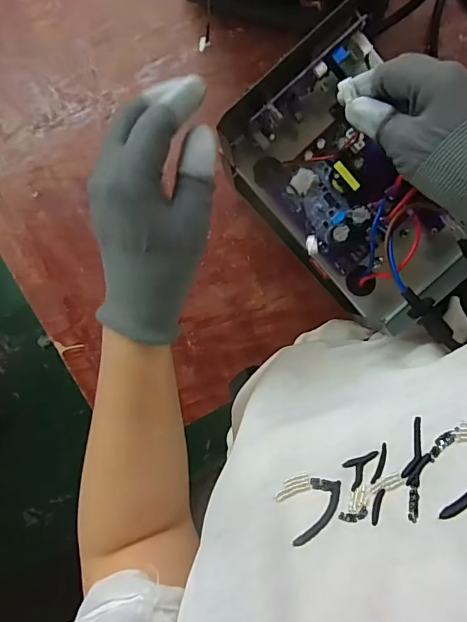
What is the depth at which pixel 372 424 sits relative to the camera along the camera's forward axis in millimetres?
239

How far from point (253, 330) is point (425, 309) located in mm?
245

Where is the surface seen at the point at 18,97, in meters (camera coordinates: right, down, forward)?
(-0.233, -0.234, 0.575)

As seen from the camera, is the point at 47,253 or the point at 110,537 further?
the point at 47,253

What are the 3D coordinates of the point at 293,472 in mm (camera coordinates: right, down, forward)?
(33, 88, 236)

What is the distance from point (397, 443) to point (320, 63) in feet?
0.893

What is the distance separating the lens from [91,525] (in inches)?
13.12

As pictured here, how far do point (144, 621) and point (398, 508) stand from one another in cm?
14.7

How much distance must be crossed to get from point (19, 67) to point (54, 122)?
6.9cm

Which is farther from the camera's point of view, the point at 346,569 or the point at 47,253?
the point at 47,253

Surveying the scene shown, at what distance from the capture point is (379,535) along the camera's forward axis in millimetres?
199

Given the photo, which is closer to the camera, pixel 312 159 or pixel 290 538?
pixel 290 538

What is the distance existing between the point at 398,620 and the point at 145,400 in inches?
7.91

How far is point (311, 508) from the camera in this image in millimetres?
219

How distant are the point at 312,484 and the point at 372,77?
26.5 centimetres

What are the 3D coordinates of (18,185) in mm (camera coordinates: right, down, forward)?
(-238, -138, 575)

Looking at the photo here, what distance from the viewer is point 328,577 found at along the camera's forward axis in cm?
19.4

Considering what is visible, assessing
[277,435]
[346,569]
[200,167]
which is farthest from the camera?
[200,167]

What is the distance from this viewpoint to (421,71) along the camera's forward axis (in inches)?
11.26

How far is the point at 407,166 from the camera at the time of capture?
29.4cm

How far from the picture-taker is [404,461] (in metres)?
0.215

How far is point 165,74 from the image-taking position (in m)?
0.554

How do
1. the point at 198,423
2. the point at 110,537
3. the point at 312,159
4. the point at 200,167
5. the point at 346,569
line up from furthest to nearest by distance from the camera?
the point at 198,423 → the point at 312,159 → the point at 110,537 → the point at 200,167 → the point at 346,569
